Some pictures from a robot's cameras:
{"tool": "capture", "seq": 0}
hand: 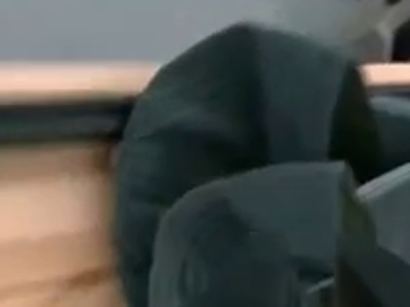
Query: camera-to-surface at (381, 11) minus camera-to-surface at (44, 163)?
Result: roughly 146.0 cm
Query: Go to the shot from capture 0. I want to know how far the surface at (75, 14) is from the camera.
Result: roughly 130.2 cm
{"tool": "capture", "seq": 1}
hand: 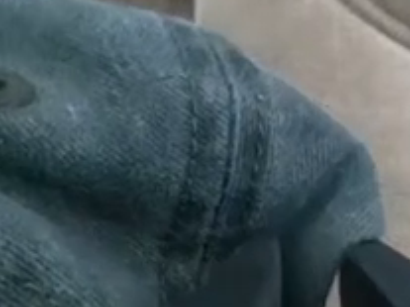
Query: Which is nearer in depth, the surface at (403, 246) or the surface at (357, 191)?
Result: the surface at (357, 191)
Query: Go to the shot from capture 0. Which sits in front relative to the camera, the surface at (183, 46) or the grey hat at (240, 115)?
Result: the grey hat at (240, 115)
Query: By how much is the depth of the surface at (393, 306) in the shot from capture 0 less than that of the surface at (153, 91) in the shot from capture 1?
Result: 4.3 cm
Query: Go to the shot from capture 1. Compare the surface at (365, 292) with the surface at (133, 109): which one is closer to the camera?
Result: the surface at (365, 292)
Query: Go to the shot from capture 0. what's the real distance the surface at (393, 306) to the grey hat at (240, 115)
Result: roughly 23.7 cm
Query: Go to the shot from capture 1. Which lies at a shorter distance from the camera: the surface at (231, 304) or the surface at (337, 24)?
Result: the surface at (231, 304)
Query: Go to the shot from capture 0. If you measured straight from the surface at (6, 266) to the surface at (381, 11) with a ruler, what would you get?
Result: roughly 165.4 cm
